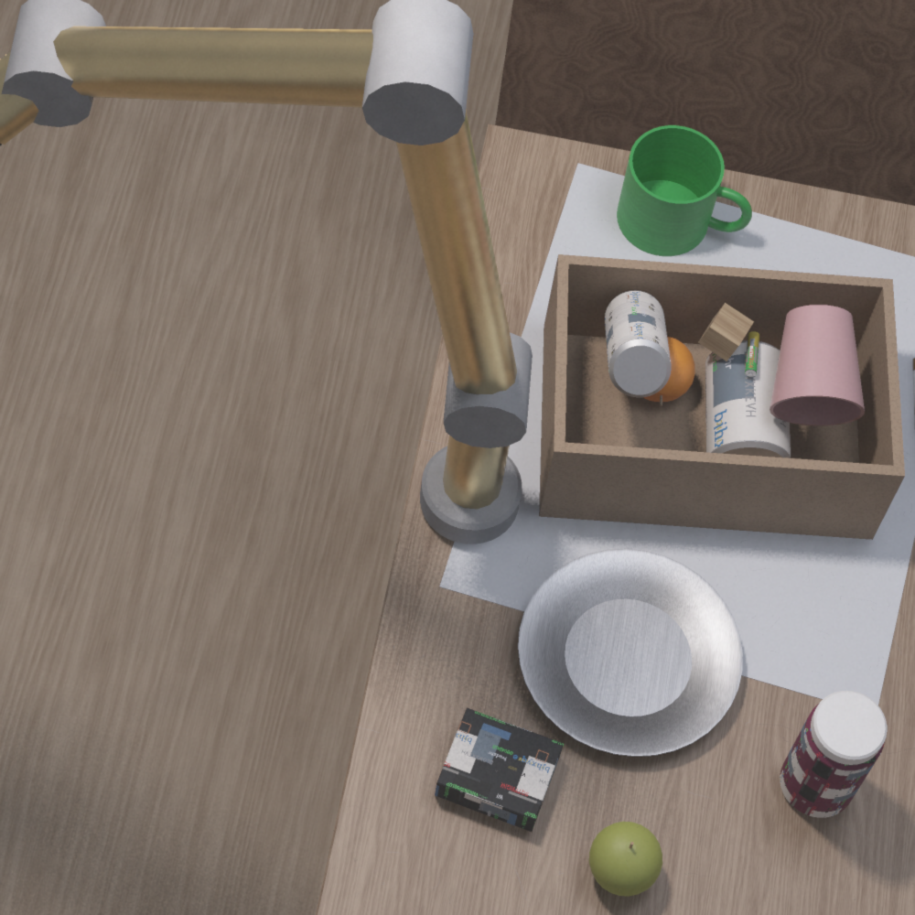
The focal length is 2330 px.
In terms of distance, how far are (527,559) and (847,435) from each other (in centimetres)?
32.6

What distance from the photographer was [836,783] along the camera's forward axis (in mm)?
1881

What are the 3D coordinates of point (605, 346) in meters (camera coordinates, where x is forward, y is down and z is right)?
(2.160, -0.103, 0.137)

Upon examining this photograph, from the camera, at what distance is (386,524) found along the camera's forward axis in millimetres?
3098

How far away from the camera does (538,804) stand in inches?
75.22

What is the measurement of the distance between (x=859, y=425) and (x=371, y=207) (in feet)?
4.423

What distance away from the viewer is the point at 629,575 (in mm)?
2038

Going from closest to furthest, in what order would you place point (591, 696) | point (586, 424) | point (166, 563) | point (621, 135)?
point (591, 696) < point (586, 424) < point (621, 135) < point (166, 563)

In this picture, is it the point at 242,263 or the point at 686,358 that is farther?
the point at 242,263

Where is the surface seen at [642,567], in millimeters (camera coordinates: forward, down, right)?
(2040, 96, 162)

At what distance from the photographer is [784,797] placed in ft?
6.438

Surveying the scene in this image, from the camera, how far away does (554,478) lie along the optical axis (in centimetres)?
200.9

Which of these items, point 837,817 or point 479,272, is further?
point 837,817

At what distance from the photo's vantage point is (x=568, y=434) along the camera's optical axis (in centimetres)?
211.2

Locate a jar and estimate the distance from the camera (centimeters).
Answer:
[833, 754], 184.4 centimeters

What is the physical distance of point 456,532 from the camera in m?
2.034

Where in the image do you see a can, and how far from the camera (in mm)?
(637, 344), 1965 mm

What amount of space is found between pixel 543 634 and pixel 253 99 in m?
0.592

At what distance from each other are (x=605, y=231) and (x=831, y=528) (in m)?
0.371
